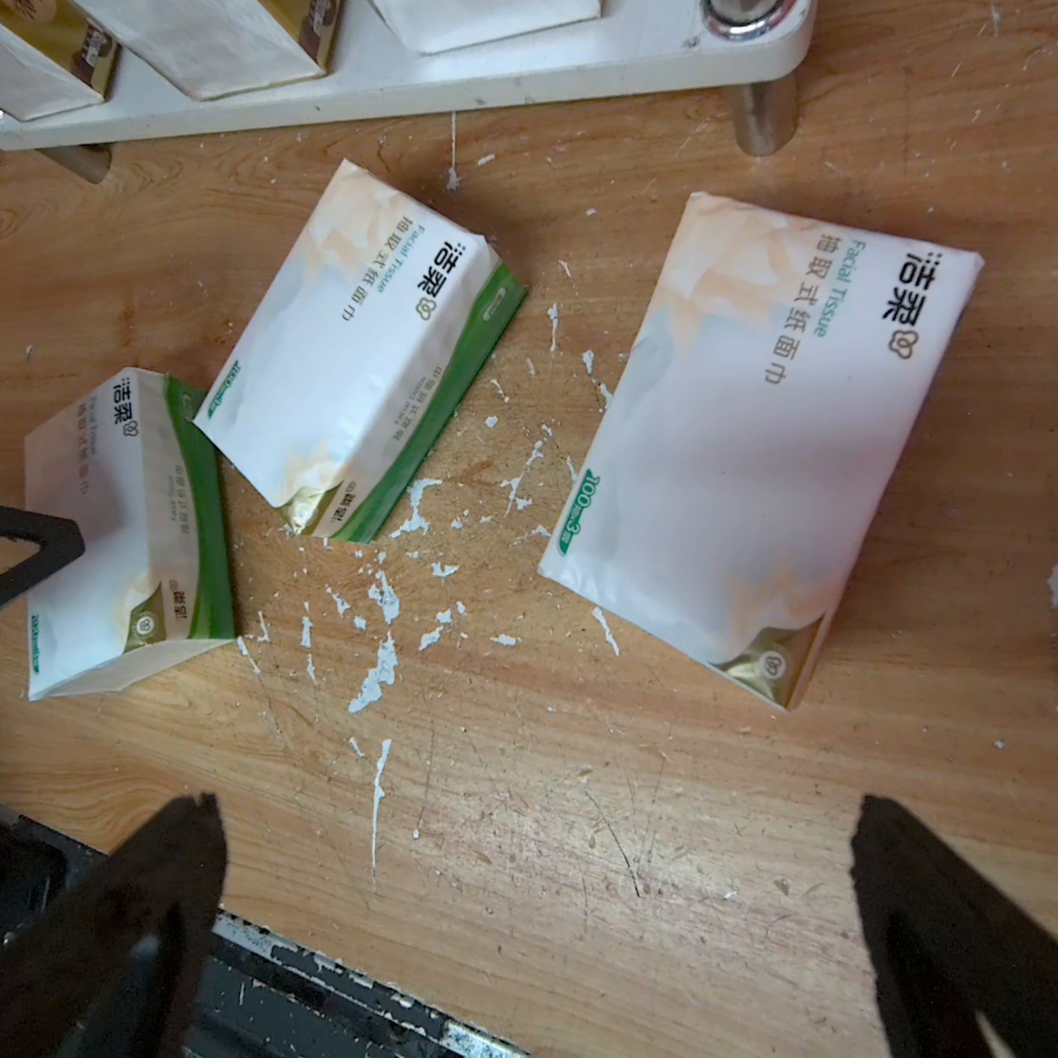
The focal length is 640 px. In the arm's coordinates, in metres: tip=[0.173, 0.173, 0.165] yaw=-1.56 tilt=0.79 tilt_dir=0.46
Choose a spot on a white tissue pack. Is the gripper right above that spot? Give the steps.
White tissue pack: pixel (802, 316)
Where the gripper would land: (718, 719)
Offset right in the picture: about 0.040 m
Offset up in the picture: about 0.116 m
Picture right, in the arm's axes = (cos(yaw), sin(yaw)) = (cos(-1.56), sin(-1.56)) = (0.011, -1.000)
Picture up, in the arm's axes = (-sin(yaw), cos(yaw)) = (1.000, 0.011)
Move = offset right * picture right + offset up * picture up = 0.040 * (0.011, -1.000) + 0.116 * (1.000, 0.011) = (0.116, -0.039) m
Goal = tip + move = (0.173, 0.173) + (0.116, -0.039) = (0.289, 0.134) m
Distance to move = sqrt(0.116^2 + (-0.039)^2) = 0.122 m
Lined up (within 0.02 m)? 0.122 >= 0.02, so no
